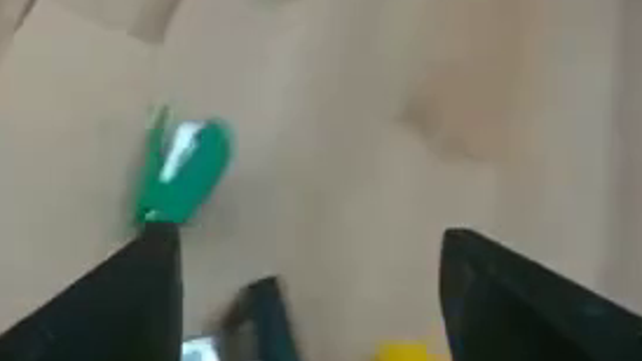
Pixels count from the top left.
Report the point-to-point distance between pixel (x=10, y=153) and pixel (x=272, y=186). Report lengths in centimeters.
6.6
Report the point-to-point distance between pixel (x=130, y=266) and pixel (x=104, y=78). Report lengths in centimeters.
11.3
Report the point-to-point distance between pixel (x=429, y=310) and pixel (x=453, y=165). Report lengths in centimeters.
4.5
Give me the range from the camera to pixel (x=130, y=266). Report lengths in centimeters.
8.8
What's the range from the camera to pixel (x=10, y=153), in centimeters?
17.3
